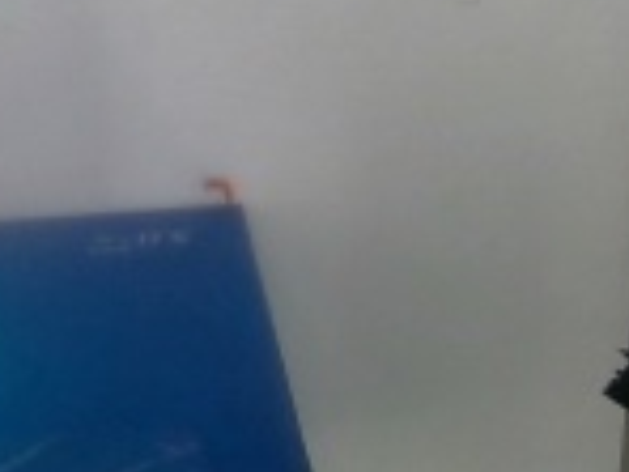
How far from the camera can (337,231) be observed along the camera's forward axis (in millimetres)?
337

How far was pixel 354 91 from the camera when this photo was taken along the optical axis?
1.048 ft

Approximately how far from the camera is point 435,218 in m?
0.342

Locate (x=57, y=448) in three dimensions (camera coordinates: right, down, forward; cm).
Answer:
(-5.3, 4.4, 18.6)

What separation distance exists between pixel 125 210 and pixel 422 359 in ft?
0.406

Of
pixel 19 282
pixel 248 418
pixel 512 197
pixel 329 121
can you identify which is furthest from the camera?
pixel 512 197

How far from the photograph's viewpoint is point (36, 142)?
0.305 metres

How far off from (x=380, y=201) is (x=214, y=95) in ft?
0.229

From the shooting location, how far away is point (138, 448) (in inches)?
7.42

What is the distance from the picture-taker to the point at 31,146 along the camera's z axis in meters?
0.306

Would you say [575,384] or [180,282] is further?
[575,384]

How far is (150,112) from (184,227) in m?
0.041

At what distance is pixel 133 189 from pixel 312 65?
0.074m

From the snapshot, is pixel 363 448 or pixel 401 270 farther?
pixel 363 448

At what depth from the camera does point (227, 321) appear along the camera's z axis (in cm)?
24.3

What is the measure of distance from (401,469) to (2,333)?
19.6cm

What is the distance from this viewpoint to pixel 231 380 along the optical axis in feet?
0.705

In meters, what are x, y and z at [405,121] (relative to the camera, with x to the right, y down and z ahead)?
(0.029, -0.039, 0.327)

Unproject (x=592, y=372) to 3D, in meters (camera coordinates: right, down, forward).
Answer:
(0.098, 0.049, 0.376)

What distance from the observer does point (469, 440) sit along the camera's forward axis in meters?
0.379

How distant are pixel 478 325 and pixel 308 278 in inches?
2.56

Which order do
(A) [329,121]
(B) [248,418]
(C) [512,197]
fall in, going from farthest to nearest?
(C) [512,197]
(A) [329,121]
(B) [248,418]

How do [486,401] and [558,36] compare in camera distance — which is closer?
[558,36]
